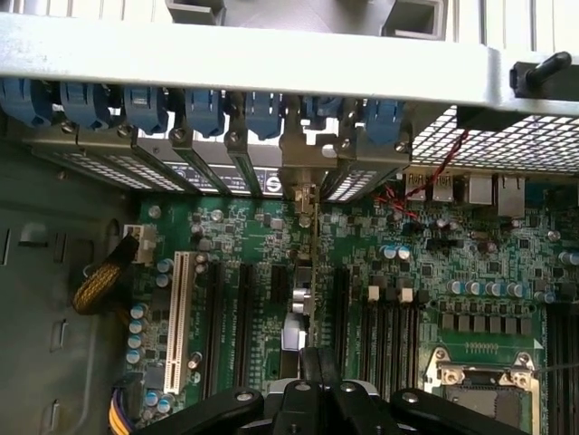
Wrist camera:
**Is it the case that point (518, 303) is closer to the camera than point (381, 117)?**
No.

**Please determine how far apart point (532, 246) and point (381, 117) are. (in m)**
0.192 metres.

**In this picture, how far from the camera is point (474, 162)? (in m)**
0.199 metres.

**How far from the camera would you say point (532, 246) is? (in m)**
0.241 metres.

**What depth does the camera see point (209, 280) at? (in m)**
0.229 metres.

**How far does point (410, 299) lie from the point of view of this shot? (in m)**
0.218 metres.

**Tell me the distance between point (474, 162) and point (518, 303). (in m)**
0.107 metres.

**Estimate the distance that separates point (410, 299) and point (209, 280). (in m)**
0.127 metres.

